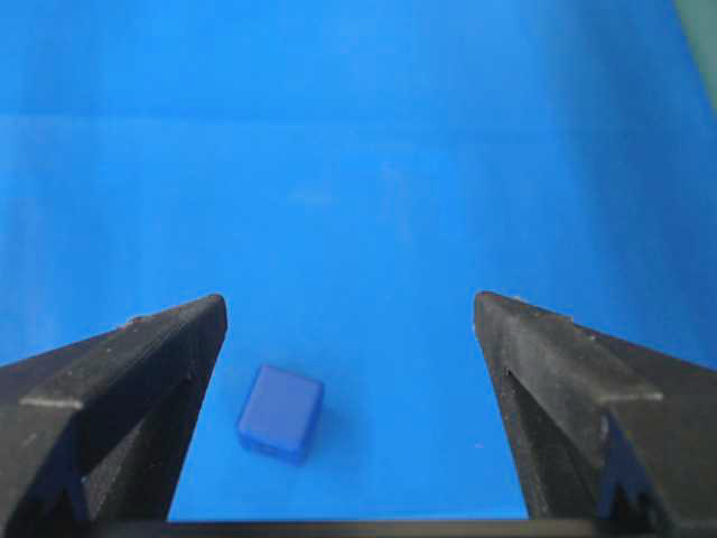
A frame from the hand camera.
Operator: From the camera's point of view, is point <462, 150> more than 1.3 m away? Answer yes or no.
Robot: no
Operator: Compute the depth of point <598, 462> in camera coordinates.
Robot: 0.093 m
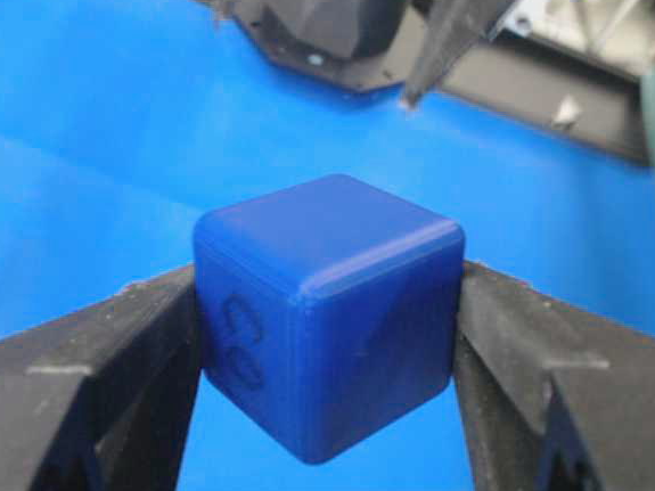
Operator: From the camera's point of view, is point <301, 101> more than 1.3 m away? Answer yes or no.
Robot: no
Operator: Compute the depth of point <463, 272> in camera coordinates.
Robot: 0.137 m
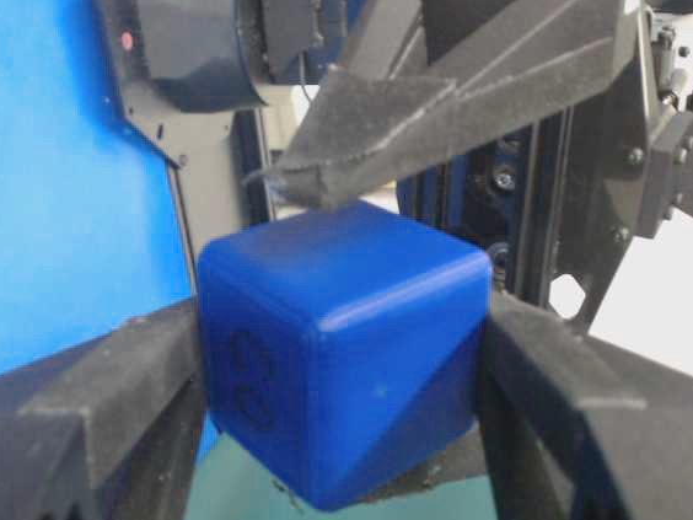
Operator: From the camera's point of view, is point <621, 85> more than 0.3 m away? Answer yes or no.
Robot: no
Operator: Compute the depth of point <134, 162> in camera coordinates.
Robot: 0.573 m
